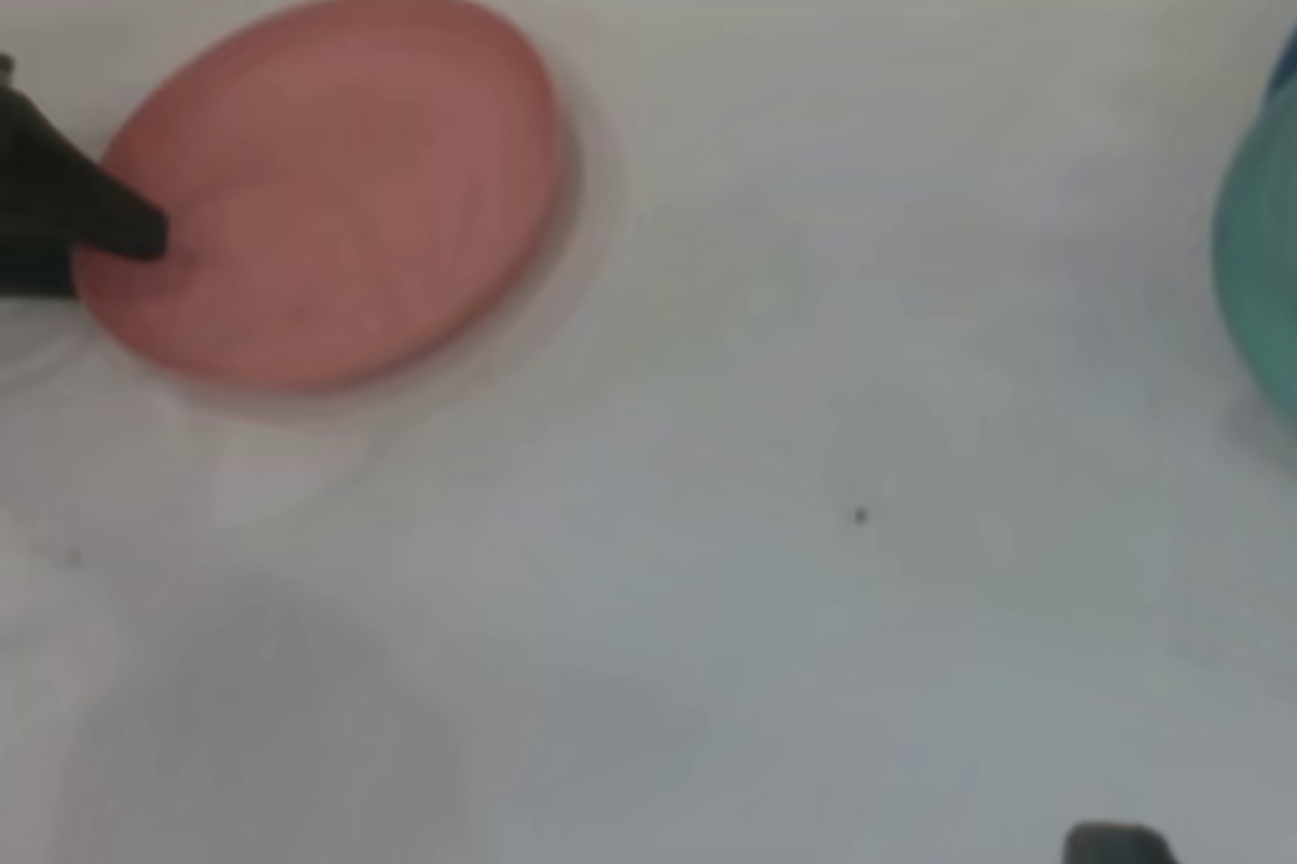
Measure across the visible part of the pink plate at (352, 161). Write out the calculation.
Physical span ≈ 19.6 cm
Edges: (93, 312), (549, 84)
Span in pixels = √((549 - 93)² + (312 - 84)²) = 510 px
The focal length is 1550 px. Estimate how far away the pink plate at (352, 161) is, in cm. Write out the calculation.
Distance from the camera = focal length × physical span / span in pixels = 1550 × 19.6 / 510 = 59.6 cm
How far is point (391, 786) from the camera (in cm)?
49.3
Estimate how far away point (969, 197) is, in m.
0.564
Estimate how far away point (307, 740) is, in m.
0.507
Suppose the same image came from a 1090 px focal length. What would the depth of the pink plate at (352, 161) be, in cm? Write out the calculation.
Distance from the camera = focal length × physical span / span in pixels = 1090 × 19.6 / 510 = 41.9 cm
